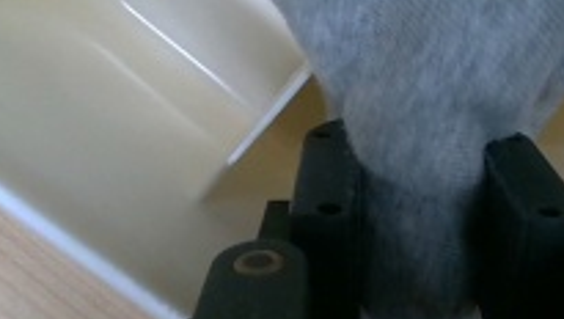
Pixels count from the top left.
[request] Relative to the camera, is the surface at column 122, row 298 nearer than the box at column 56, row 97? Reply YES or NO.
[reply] NO.
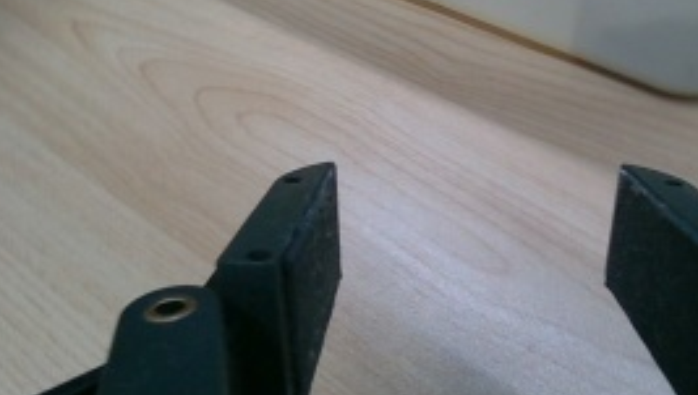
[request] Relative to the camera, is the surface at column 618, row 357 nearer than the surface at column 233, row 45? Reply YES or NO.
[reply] YES.
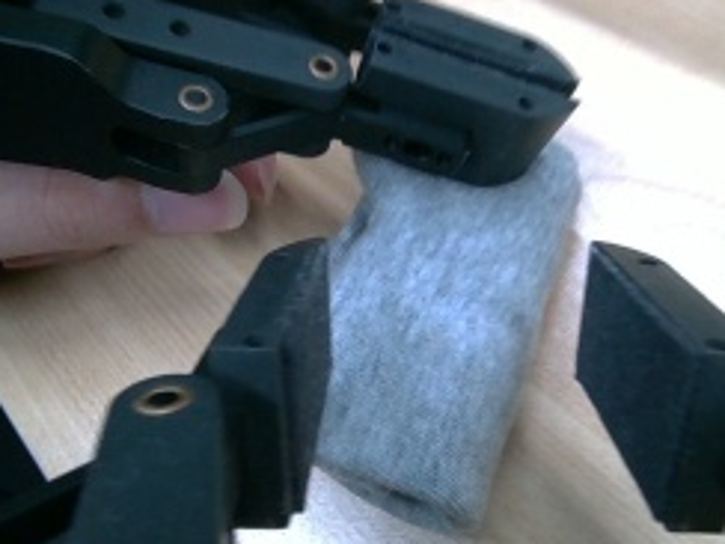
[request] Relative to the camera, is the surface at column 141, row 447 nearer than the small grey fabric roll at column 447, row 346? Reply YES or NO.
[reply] YES.
